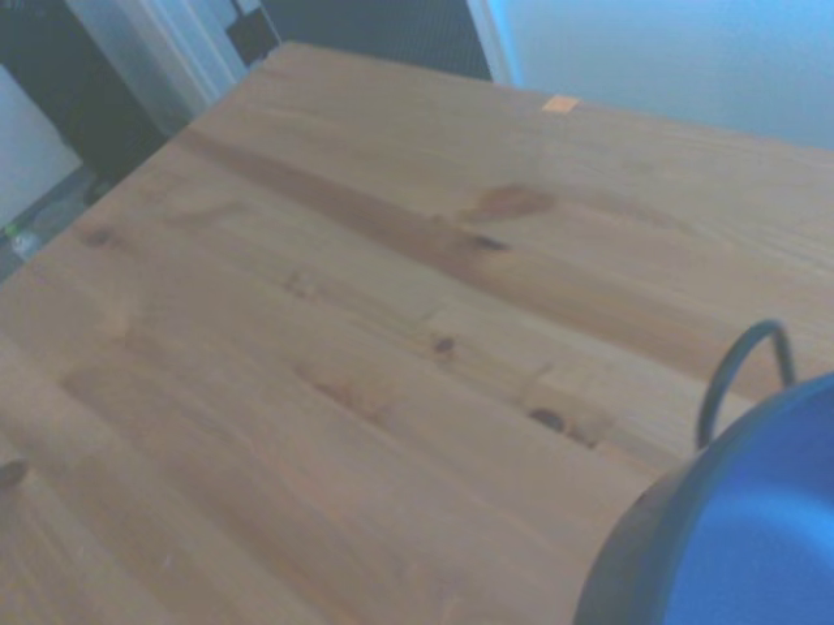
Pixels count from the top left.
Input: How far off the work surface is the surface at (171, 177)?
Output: Its height is 0.000 meters.
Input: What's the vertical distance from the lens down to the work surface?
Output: The camera is at 0.326 meters.
